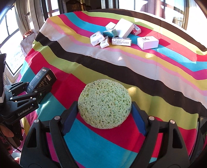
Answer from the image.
est. distance the white box near <147, 42> to the spot at pixel <108, 64> (centimetres): 17.6
est. distance the spot at pixel <73, 129> to the spot at pixel <119, 56> (centimetres): 21.2
est. distance the round green sponge near <104, 103> to the spot at pixel <107, 95> (centimetres): 1.3
est. distance the spot at pixel <66, 118> to the spot at pixel <61, 111> (centimetres): 7.0
the spot at pixel <66, 118> depth (from camera) (centimetres): 7.0
